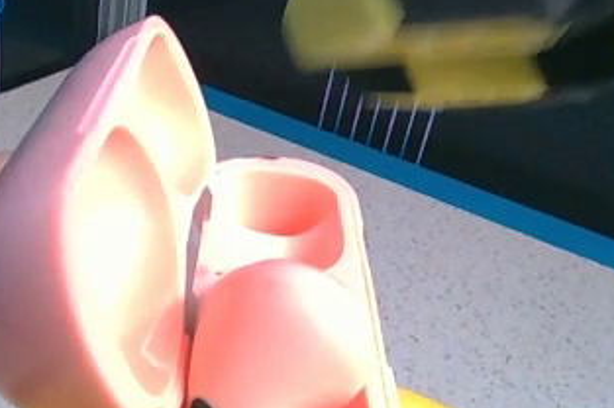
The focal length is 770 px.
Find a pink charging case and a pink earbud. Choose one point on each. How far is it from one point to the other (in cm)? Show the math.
Pink charging case: pixel (69, 271), depth: about 5.9 cm
Pink earbud: pixel (283, 338), depth: about 6.9 cm
Offset in the image plane: about 1.9 cm
Depth offset = 6.9 - 5.9 = 1.0 cm
Total distance = sqrt(offset in the image plane^2 + depth offset^2) = sqrt(1.9^2 + 1.0^2) = 2.1 cm
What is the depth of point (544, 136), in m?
0.70
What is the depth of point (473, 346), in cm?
52.1
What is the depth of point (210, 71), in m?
0.84
